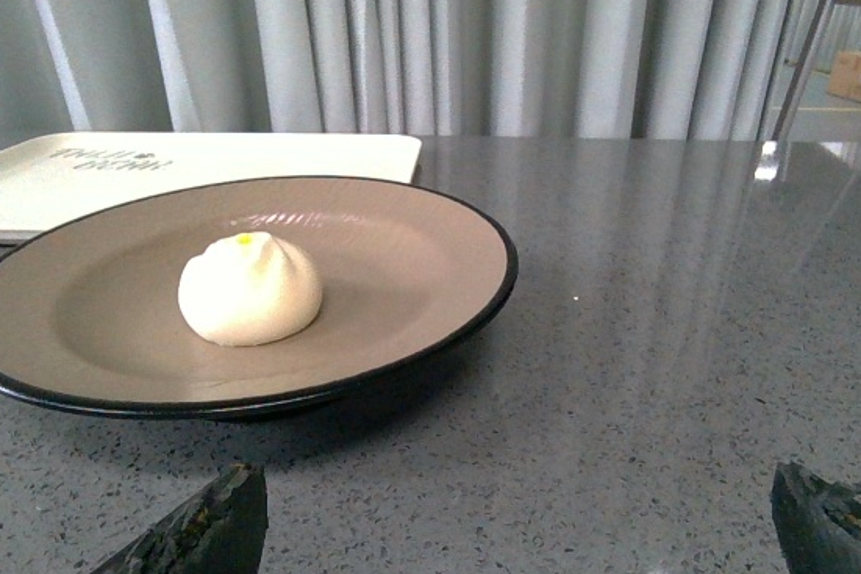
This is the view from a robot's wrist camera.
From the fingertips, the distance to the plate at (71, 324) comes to 22.1 cm.
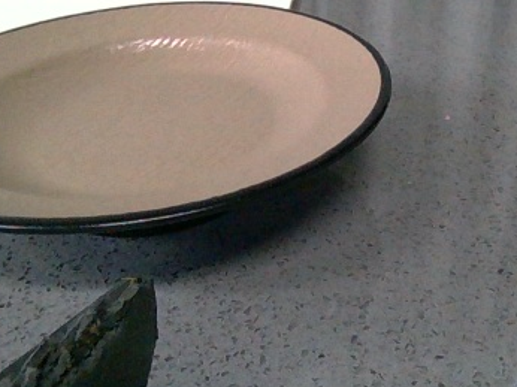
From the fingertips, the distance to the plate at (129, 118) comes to 23.3 cm.
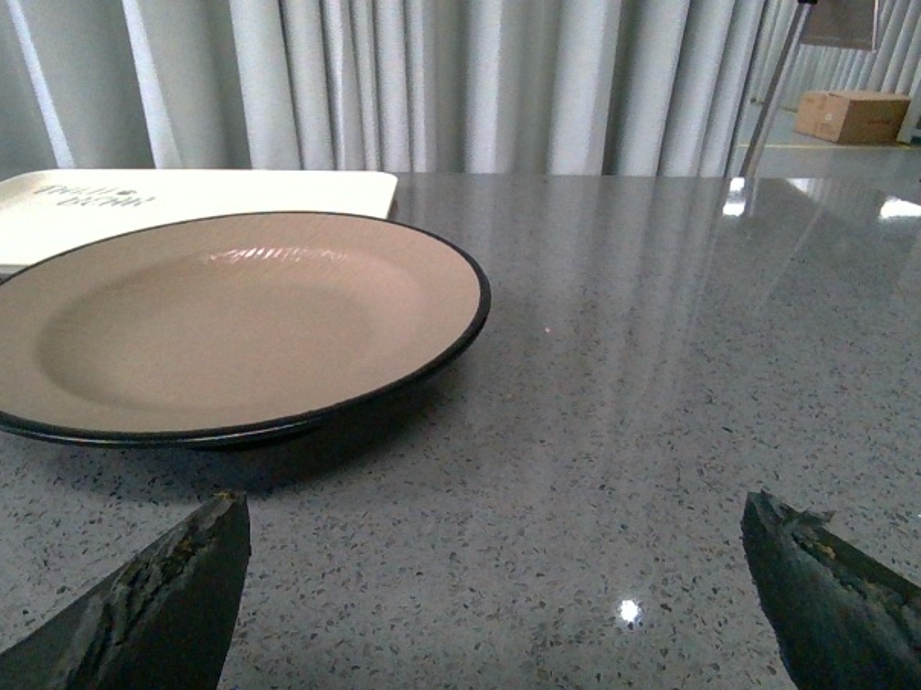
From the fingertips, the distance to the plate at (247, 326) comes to 23.1 cm.
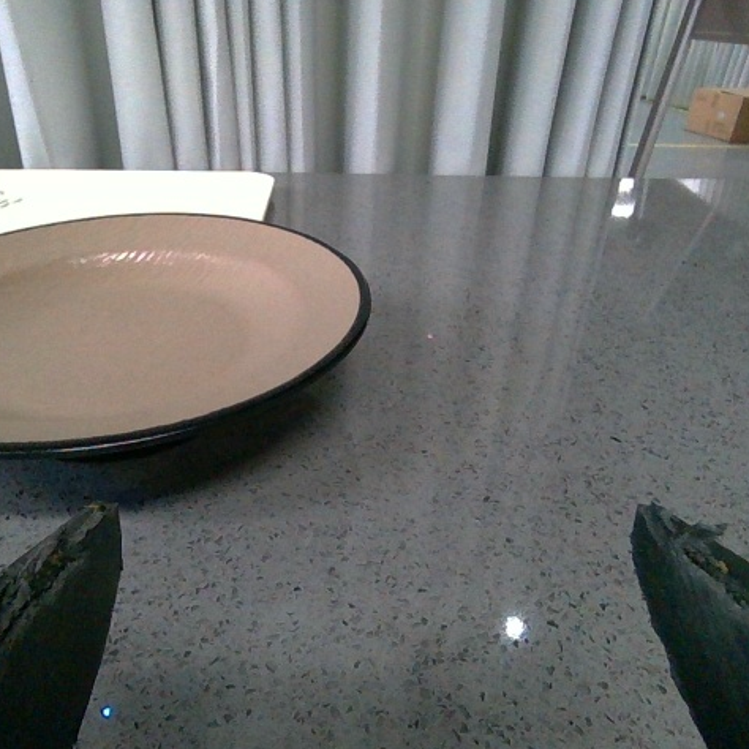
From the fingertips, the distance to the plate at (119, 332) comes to 23.1 cm.
